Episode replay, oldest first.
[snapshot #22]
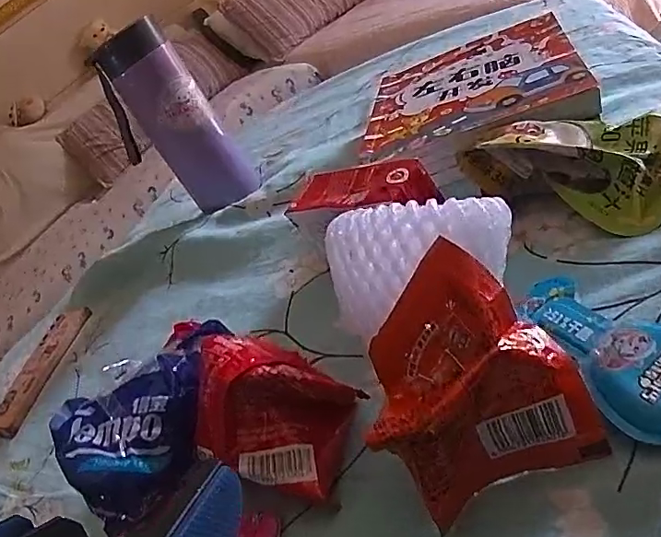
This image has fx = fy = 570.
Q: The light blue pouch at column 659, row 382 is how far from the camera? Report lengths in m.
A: ~0.149 meters
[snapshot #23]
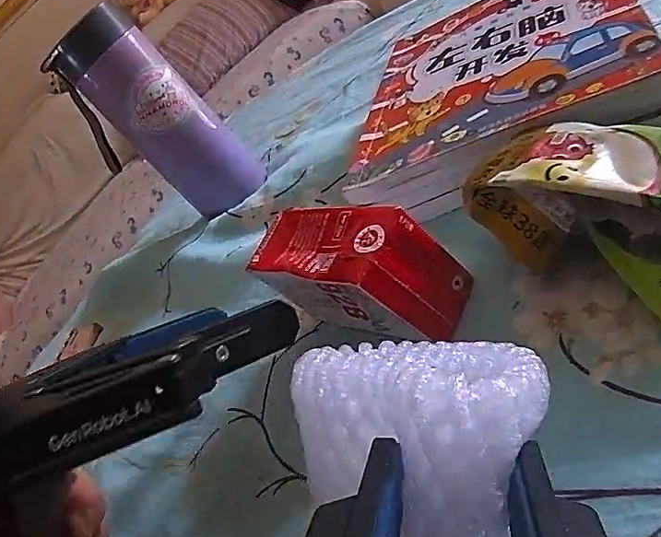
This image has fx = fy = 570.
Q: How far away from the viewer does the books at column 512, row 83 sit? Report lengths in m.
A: ~0.247 meters
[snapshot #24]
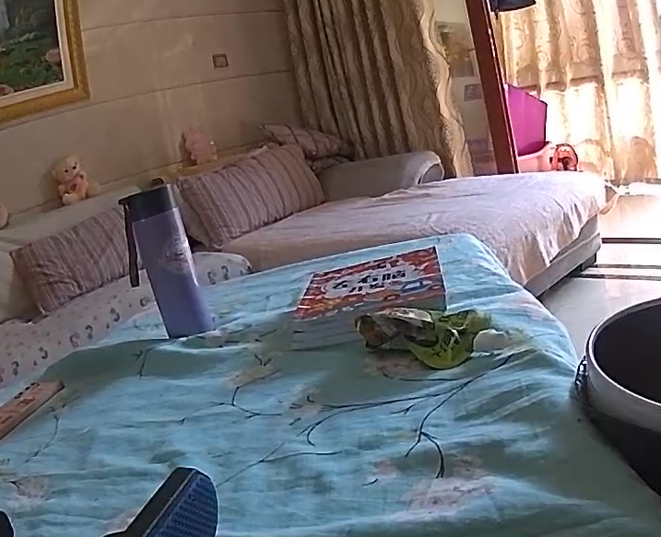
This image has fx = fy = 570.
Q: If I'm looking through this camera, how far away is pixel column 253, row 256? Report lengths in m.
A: ~2.139 meters
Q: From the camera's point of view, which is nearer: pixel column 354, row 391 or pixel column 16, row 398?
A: pixel column 354, row 391
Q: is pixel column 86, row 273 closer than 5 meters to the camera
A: yep
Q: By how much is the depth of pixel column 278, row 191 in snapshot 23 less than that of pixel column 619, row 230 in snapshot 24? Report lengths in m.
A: 2.049 meters
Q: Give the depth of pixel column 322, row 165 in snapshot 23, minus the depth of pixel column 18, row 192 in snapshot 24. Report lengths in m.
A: -1.929 meters
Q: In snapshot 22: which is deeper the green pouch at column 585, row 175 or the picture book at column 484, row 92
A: the picture book
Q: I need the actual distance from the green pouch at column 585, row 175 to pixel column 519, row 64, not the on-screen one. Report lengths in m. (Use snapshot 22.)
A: ~0.157 meters
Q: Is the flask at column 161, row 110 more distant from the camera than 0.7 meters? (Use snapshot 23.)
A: nope
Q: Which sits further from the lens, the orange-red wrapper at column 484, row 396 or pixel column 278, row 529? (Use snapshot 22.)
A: pixel column 278, row 529
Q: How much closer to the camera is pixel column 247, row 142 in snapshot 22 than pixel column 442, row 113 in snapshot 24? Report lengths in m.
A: 1.946 meters
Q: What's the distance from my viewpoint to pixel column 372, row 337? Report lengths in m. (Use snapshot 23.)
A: ~0.232 meters
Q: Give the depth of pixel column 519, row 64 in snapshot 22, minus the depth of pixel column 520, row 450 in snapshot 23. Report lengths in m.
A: 0.264 meters
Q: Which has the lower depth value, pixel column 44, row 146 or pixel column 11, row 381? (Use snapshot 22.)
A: pixel column 11, row 381
